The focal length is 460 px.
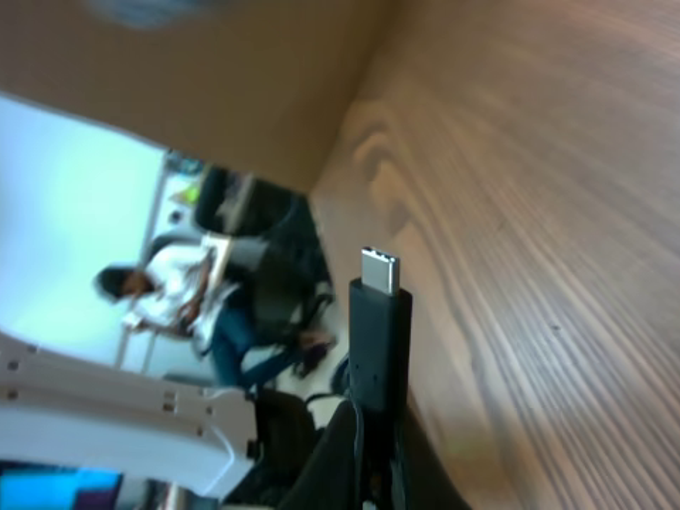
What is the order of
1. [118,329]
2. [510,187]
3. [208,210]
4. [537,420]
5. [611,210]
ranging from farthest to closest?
[118,329], [208,210], [510,187], [537,420], [611,210]

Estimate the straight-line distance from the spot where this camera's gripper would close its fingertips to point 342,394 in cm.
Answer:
42.5

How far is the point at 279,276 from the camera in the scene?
258.5cm

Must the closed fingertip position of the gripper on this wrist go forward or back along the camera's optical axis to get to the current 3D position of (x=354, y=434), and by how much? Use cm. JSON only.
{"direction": "back", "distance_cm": 1.9}

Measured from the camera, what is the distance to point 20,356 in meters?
0.288

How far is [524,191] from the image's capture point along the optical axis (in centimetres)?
35.8

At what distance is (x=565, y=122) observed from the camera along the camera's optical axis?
333mm

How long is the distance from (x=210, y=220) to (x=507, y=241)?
54.94 inches

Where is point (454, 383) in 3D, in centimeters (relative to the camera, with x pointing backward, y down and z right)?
(-39.0, 11.1, 9.9)

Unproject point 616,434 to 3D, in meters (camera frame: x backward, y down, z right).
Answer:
(-0.251, 0.104, 0.160)

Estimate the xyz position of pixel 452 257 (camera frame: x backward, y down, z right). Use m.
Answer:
(-0.427, 0.002, 0.107)

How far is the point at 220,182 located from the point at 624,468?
146.3 cm

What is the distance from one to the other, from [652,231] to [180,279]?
234.5 cm

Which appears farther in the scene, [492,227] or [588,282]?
[492,227]

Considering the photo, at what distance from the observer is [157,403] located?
32.2cm

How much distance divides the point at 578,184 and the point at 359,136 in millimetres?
434

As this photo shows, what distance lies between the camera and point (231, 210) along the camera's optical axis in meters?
1.924

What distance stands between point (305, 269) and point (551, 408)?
1.874 meters

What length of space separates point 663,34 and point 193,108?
620 mm

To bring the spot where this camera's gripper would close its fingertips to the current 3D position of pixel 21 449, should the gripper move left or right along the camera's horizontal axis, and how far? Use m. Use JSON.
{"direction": "left", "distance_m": 0.192}

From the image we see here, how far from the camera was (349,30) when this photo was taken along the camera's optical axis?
689mm

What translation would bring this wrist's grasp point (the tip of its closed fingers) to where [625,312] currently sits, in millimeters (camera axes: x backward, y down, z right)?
(-166, 0, 164)

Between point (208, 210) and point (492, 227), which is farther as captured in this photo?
point (208, 210)

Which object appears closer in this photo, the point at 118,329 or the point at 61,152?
the point at 61,152

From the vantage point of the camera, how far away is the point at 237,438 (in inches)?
13.27

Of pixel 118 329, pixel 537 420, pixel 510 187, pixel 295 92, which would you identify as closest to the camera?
pixel 537 420

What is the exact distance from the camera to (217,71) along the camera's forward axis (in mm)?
690
